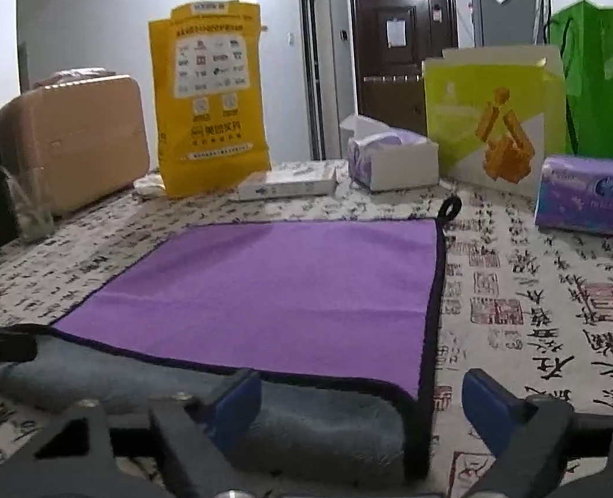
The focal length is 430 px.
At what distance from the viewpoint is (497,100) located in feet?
1.607

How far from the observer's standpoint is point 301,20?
3.469 meters

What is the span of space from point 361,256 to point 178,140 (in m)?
0.426

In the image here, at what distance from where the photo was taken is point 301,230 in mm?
444

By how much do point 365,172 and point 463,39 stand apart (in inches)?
177.73

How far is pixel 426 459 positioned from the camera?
14.4 cm

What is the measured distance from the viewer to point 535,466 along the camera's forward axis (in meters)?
0.059

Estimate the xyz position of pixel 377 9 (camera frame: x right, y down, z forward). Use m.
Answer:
(0.730, -2.765, 4.401)

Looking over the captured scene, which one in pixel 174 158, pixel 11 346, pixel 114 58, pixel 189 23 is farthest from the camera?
pixel 114 58

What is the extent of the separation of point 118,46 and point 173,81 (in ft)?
10.693

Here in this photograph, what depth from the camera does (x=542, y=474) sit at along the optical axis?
57mm

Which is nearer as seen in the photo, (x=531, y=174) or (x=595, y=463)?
(x=595, y=463)

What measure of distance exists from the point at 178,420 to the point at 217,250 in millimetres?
342

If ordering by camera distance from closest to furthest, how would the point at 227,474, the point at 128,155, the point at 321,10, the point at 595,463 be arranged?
the point at 227,474, the point at 595,463, the point at 128,155, the point at 321,10

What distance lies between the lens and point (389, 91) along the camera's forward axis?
128.4cm

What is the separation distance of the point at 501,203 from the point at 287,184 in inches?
11.18

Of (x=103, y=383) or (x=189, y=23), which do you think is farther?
(x=189, y=23)

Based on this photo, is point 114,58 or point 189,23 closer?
point 189,23

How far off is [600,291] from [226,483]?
30.0 centimetres

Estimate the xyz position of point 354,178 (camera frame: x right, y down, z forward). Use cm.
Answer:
(7.1, -10.8, 65.1)

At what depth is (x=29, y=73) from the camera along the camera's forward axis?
141.98 inches

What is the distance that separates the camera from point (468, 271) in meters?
0.320

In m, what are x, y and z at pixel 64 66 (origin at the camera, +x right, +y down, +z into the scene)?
(-2.360, -1.743, 3.423)
